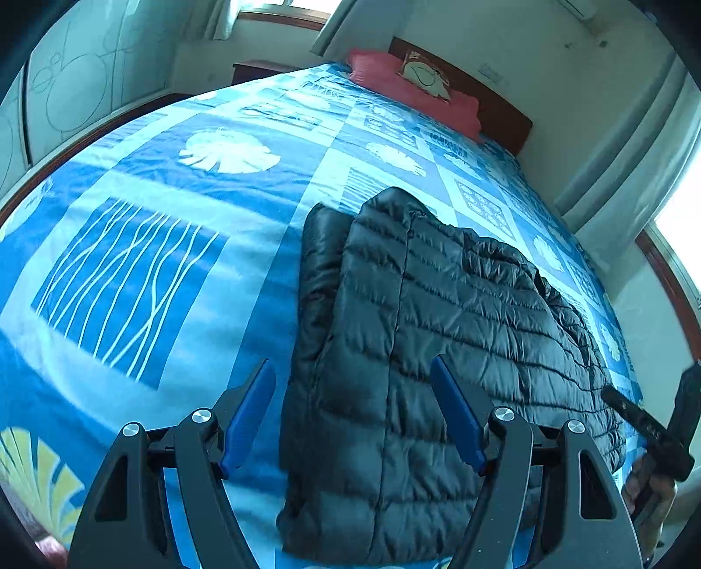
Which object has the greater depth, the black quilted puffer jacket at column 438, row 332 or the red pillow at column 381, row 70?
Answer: The red pillow
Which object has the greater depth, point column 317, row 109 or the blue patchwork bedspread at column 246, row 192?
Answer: Point column 317, row 109
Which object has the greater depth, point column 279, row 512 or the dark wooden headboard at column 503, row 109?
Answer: The dark wooden headboard at column 503, row 109
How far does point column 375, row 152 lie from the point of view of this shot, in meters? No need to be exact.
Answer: 0.46 meters
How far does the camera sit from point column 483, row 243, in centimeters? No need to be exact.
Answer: 27 centimeters
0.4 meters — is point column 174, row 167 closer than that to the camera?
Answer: Yes
